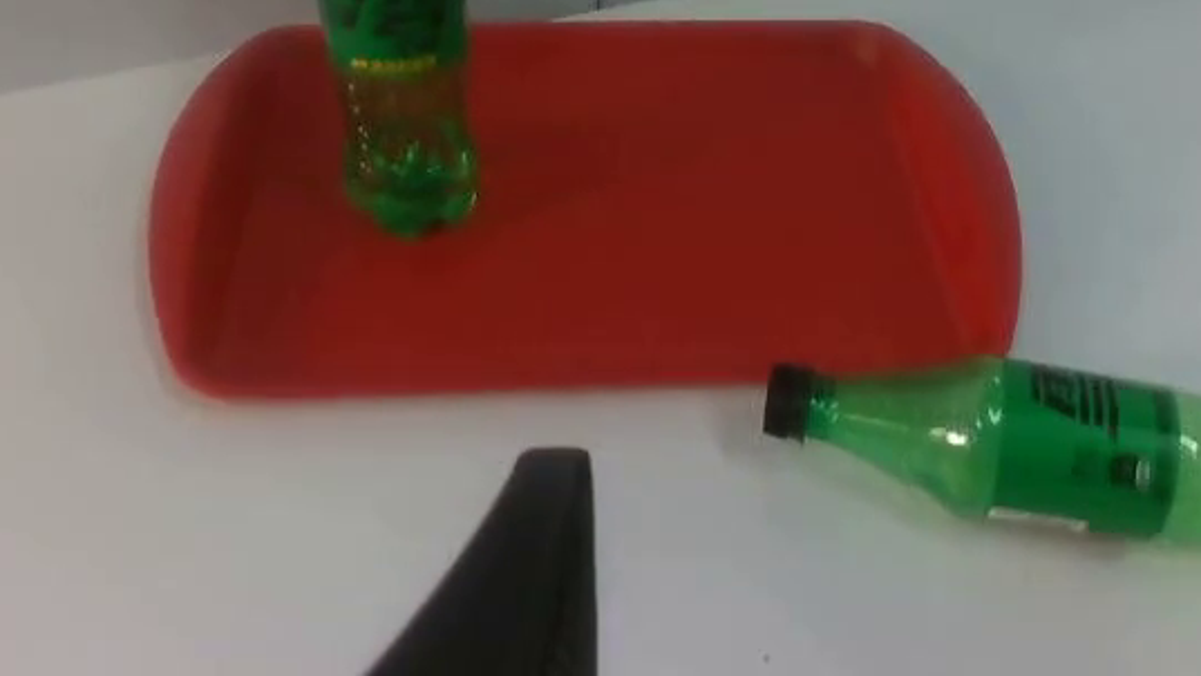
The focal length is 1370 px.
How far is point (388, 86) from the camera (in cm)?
56.4
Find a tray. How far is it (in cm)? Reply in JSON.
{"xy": [721, 200], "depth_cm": 64.8}
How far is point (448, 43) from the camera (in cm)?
56.2
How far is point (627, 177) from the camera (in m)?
0.658
